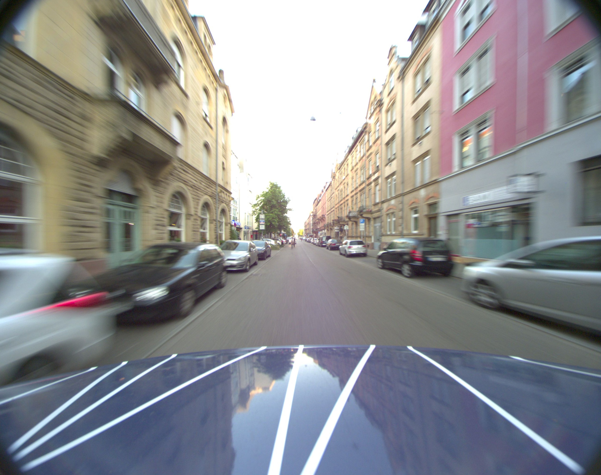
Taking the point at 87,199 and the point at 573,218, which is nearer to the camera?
the point at 87,199

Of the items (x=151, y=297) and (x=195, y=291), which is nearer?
(x=151, y=297)

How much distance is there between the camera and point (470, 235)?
10997 millimetres

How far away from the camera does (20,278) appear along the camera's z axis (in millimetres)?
1883

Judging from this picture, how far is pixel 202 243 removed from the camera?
13790mm

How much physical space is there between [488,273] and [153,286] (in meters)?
6.78

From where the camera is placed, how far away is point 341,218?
41674 mm

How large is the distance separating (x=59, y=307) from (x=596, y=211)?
41.5 feet

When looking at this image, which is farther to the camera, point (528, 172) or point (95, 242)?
point (528, 172)

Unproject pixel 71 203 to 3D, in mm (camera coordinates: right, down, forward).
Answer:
(-6046, -959, 5557)

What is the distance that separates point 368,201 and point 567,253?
79.3 ft

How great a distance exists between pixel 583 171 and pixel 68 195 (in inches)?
587

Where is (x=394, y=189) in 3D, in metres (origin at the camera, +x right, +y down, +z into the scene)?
(8.65, -4.64, 19.60)

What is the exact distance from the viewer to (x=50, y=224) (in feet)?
16.8

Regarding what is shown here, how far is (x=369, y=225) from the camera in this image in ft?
86.9

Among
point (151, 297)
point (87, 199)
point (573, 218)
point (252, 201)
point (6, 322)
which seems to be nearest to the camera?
point (6, 322)

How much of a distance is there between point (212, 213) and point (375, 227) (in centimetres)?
1772

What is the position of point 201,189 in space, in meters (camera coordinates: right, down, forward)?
(-6.30, -3.17, 13.29)

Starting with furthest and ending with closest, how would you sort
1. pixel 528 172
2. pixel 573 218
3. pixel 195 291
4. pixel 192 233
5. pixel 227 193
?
pixel 227 193
pixel 192 233
pixel 528 172
pixel 573 218
pixel 195 291

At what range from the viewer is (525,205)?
26.9 feet

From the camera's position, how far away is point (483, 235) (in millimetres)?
10357

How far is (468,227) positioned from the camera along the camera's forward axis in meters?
11.1

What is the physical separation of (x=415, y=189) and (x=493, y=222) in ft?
22.2
